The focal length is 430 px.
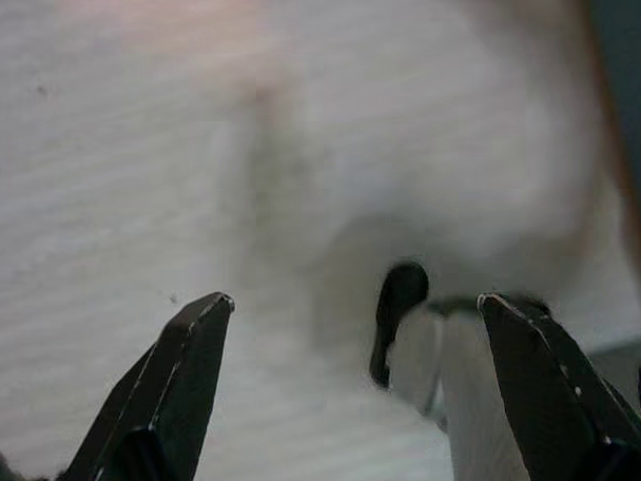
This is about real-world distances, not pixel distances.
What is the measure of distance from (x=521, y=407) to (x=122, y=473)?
0.075 metres

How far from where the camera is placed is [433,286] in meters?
0.607

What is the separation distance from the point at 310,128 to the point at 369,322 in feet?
0.958

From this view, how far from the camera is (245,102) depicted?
2.033 feet

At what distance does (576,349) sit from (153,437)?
7.7 cm

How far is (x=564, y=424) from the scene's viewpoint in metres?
0.073

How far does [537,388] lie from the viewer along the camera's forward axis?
3.24 inches

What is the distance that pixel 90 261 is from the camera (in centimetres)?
63.4

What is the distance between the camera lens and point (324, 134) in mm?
612

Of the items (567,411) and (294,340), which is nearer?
(567,411)

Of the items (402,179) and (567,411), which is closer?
(567,411)

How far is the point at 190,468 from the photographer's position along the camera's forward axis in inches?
3.15

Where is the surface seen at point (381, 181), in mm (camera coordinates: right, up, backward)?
(86, 83, -608)

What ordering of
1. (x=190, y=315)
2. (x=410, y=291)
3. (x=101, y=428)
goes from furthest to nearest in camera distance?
(x=410, y=291) → (x=190, y=315) → (x=101, y=428)

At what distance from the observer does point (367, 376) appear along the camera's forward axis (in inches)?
24.36

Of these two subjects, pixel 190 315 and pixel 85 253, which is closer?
pixel 190 315

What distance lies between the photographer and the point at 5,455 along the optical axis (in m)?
0.654

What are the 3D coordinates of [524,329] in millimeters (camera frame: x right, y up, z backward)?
(43, -19, -90)

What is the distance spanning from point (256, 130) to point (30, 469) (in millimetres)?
612

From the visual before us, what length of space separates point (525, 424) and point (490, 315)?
0.093 ft

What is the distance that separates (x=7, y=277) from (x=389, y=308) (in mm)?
568

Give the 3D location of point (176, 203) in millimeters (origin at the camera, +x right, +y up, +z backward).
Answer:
(-209, 54, -624)

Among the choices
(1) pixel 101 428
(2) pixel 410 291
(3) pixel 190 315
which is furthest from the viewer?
(2) pixel 410 291
